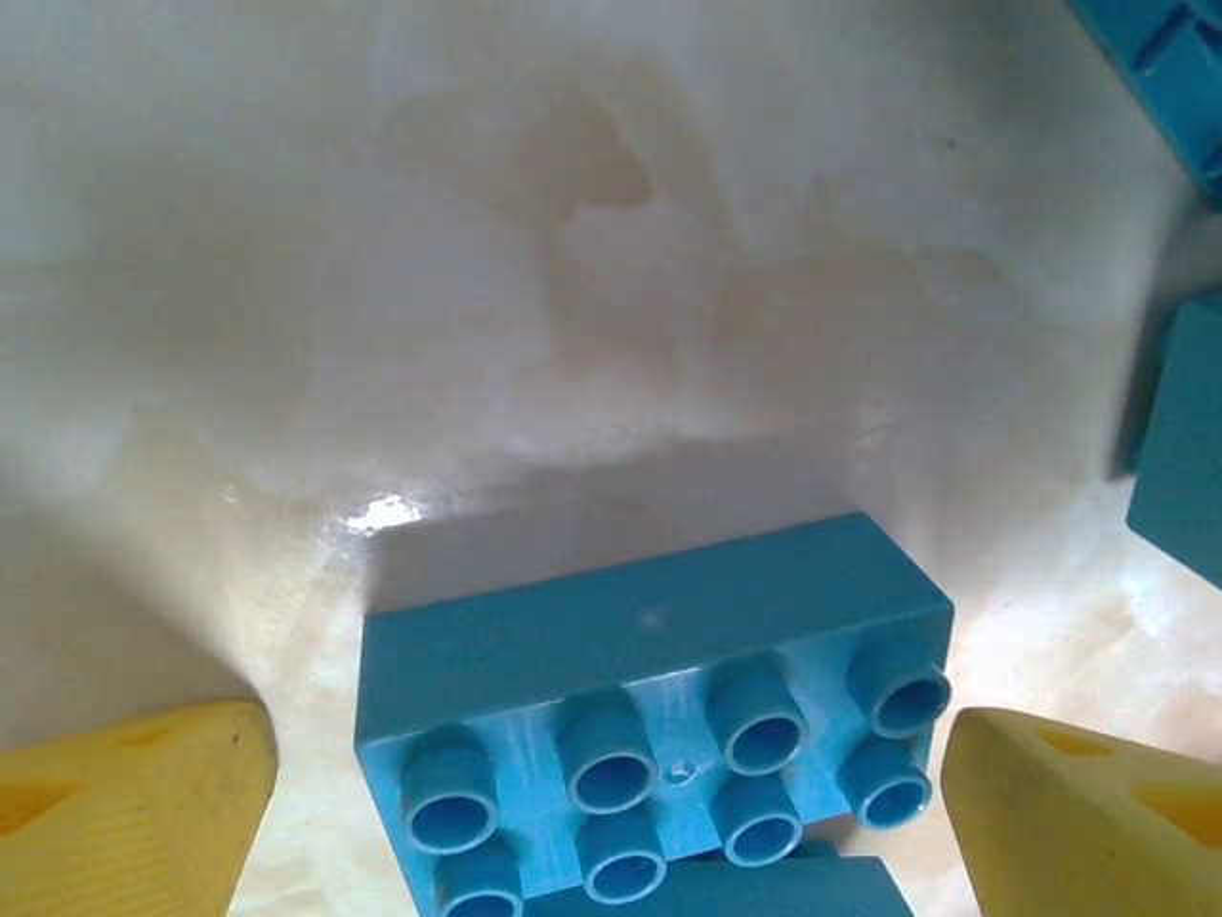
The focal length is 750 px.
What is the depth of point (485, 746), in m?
0.076
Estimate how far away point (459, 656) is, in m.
0.081
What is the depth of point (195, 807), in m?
0.080
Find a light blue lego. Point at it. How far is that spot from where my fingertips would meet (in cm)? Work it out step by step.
Where the fingertips would meet: pixel (604, 739), depth ≈ 9.4 cm
Light blue lego: pixel (650, 717), depth ≈ 7.9 cm
Forward = object depth − fingertip depth = 7.9 − 9.4 = -1.5 cm
Right of the fingertips ≈ 0.5 cm
Down from the fingertips ≈ -0.8 cm
Distance = √(forward² + right² + down²) = √((-1.5)² + 0.5² + (-0.8)²) = 1.8 cm
